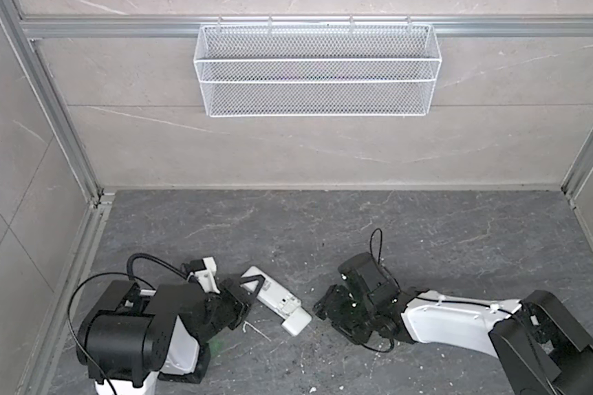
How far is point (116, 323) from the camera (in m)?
0.593
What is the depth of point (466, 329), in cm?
61.9
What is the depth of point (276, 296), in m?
1.006
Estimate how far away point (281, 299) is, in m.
1.003
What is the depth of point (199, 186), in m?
1.256
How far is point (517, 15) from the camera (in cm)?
93.2
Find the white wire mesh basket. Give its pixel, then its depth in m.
(389, 73), 0.902 m
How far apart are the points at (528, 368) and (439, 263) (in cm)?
57.9
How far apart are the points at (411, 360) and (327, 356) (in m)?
0.159
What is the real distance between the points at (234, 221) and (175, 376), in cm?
45.3
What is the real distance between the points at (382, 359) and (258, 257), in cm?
34.8
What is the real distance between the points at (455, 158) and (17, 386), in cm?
105.1
